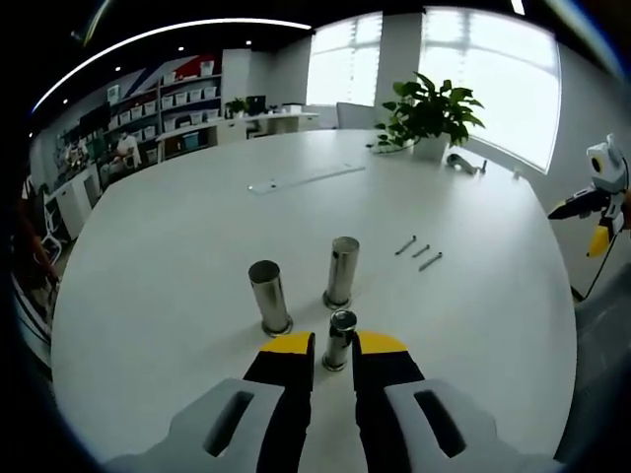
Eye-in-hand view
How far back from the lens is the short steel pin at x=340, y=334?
~0.100 metres
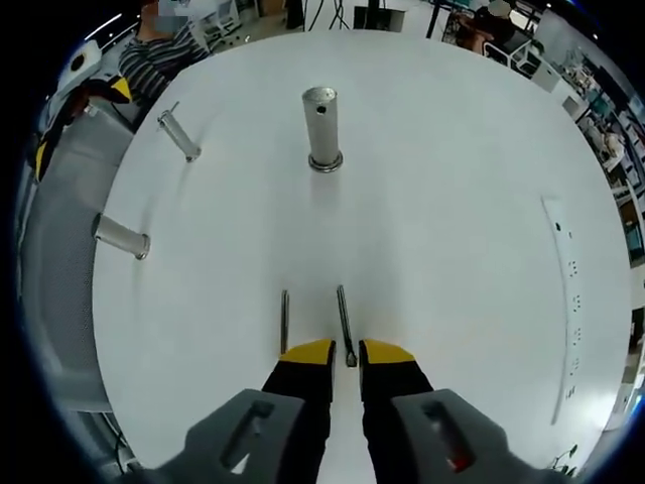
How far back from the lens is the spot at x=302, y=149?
~0.163 metres
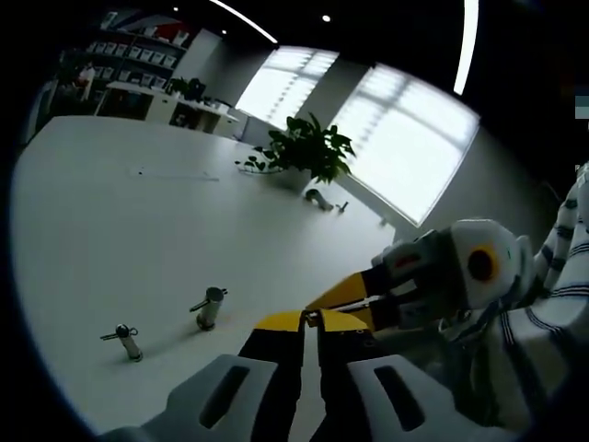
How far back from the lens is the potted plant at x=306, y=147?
~0.822 metres
